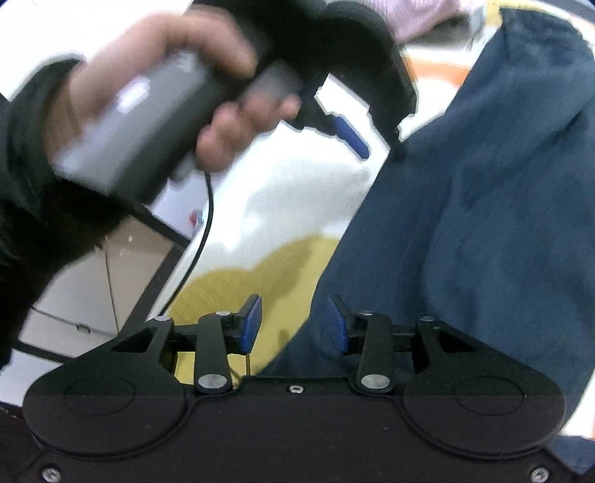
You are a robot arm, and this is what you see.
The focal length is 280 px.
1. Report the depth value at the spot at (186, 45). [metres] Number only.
0.091
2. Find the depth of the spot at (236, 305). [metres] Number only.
0.272
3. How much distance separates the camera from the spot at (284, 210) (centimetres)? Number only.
30.7
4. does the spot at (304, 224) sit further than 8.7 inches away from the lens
yes
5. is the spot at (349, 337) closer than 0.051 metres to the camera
no
